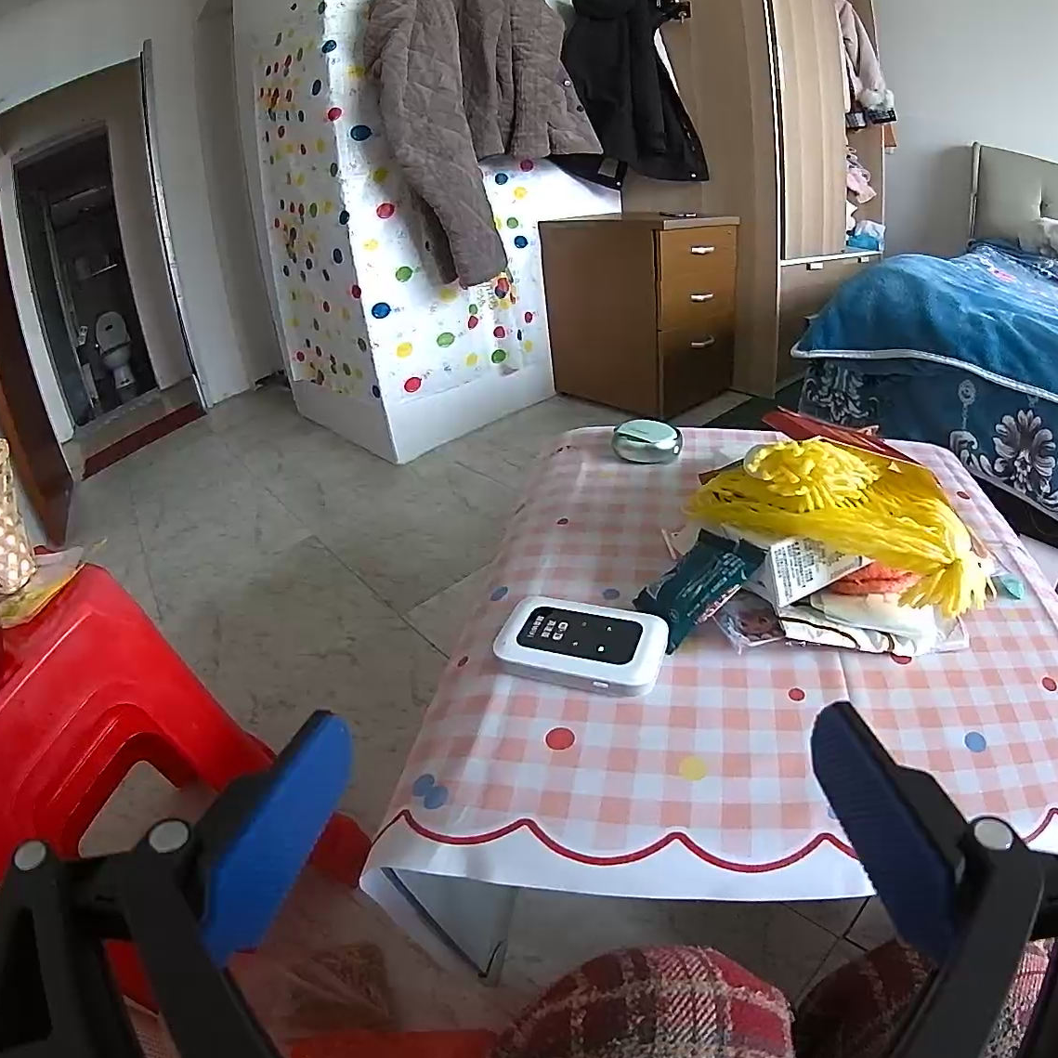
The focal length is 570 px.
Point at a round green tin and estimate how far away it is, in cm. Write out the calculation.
Position in the image: (646, 441)
Edge pixels: (611, 442), (682, 442)
Size in pixels = 682 - 611 = 71 px
Physical size ≈ 6.7 cm
Distance from the camera = focal length × physical size / size in pixels = 570 × 6.7 / 71 = 53.8 cm
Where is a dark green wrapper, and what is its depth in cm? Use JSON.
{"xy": [697, 582], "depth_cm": 33.7}
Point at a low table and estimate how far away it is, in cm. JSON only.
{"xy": [732, 767], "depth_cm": 26.8}
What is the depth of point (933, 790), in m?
0.074
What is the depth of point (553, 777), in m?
0.271
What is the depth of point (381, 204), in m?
1.164
